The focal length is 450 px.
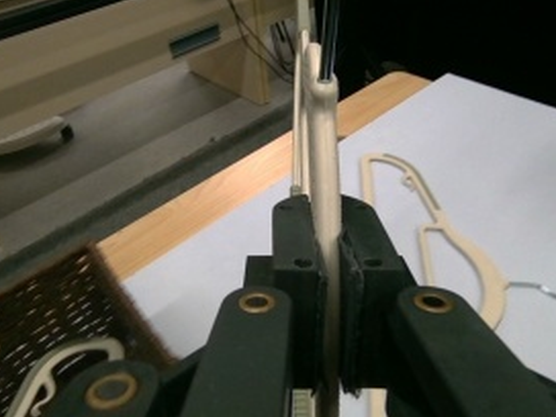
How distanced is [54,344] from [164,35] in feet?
4.34

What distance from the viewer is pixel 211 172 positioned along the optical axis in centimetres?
160.2

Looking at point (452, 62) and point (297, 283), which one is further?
point (452, 62)

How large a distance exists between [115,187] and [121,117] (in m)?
0.50

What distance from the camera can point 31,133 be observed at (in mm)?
1712

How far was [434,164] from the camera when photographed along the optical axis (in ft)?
1.86

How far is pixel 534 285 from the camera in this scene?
0.42m

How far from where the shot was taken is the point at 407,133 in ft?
2.04

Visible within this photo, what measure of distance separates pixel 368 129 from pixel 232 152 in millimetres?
1093

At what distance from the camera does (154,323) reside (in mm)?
426

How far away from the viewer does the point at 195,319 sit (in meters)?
0.42

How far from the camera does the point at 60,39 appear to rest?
1283mm

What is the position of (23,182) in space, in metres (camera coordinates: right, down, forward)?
(-0.960, -0.096, 1.657)

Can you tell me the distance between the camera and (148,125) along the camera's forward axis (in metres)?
1.87

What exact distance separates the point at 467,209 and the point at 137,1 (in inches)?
49.57

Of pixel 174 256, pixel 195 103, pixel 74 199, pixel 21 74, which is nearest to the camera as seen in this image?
pixel 174 256

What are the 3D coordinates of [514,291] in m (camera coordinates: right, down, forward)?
(0.223, 0.078, 0.419)

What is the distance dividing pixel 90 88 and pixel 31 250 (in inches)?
21.50

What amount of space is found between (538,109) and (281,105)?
1.35 m

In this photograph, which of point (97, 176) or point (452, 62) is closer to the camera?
point (452, 62)

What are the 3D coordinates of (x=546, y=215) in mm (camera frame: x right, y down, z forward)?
(295, 8, 487)

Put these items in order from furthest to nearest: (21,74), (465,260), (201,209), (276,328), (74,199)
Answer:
1. (74,199)
2. (21,74)
3. (201,209)
4. (465,260)
5. (276,328)

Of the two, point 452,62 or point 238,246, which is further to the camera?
point 452,62
